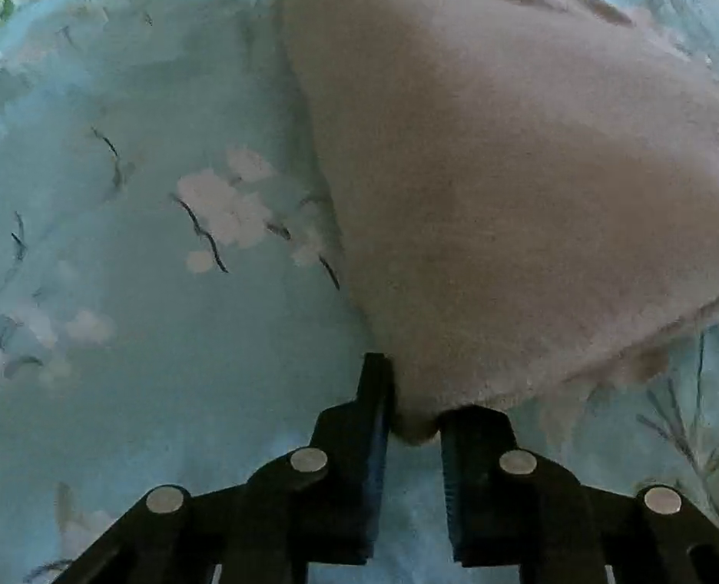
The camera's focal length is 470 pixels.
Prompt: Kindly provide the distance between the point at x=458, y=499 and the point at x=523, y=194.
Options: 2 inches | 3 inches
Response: 3 inches

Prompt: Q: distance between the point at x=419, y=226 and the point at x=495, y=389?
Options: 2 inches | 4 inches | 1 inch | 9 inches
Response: 2 inches

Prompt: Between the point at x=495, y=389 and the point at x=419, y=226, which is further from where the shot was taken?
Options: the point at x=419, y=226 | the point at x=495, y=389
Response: the point at x=419, y=226

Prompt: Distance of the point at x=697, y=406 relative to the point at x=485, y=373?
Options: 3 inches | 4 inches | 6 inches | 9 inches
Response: 4 inches

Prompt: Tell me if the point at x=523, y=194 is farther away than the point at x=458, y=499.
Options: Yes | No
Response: Yes

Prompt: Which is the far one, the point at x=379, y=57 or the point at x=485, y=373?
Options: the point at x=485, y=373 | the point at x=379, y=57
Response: the point at x=379, y=57

